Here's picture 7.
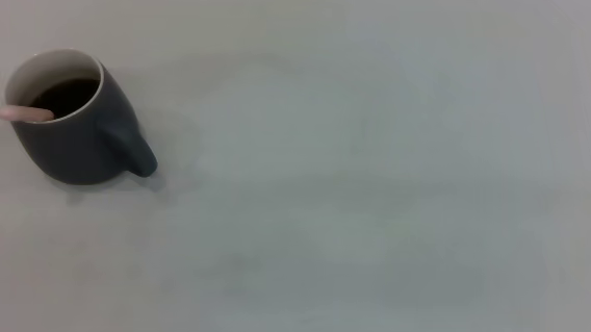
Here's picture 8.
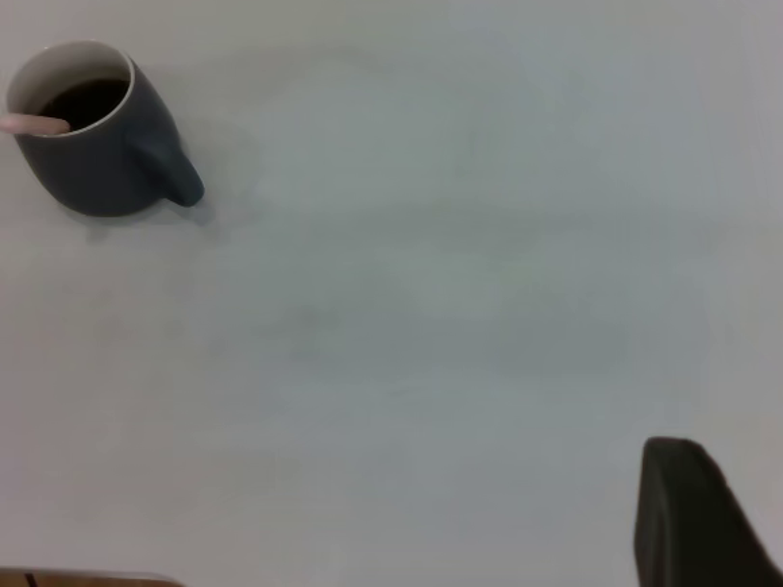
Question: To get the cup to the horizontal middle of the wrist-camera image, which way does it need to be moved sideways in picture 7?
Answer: right

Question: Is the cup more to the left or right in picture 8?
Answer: left

